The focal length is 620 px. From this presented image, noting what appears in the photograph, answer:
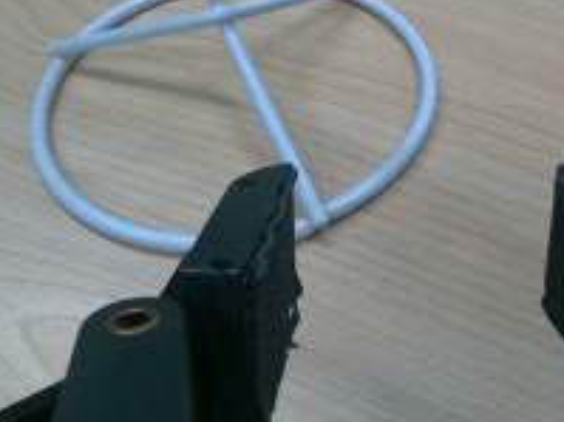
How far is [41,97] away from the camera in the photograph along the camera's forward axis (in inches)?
8.56

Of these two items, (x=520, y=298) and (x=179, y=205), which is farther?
(x=179, y=205)

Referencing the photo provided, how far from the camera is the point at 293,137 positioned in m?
0.200

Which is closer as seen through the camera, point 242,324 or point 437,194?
point 242,324

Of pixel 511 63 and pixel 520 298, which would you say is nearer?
pixel 520 298

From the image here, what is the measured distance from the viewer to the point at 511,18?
0.740 feet

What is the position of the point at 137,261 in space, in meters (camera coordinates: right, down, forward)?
(-0.039, 0.014, 0.179)

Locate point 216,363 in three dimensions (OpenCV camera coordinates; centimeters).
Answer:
(-0.7, 1.8, 7.6)

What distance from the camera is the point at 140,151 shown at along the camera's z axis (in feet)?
0.668

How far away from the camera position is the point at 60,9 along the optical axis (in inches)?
10.05

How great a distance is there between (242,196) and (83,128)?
0.136 m

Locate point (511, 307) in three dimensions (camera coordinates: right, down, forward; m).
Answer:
(0.060, 0.025, 0.156)

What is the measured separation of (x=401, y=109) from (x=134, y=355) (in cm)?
15.5

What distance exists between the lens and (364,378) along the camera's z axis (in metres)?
0.150

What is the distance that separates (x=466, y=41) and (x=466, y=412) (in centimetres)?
13.8

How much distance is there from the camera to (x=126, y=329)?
71mm

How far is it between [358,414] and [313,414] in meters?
0.011

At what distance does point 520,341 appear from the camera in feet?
0.492

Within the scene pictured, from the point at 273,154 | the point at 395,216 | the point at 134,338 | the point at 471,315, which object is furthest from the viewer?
the point at 273,154

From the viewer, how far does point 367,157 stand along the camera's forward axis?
0.627ft

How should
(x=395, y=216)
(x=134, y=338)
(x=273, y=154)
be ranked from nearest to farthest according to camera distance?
(x=134, y=338) → (x=395, y=216) → (x=273, y=154)

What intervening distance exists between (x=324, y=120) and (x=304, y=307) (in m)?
0.068
